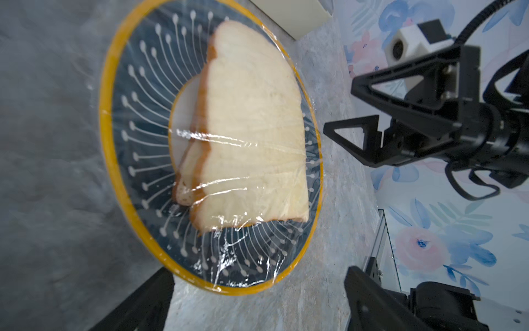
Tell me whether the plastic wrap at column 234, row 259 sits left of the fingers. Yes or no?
Yes
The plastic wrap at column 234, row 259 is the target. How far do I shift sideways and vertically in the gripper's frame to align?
0.018 m left, 0.020 m down
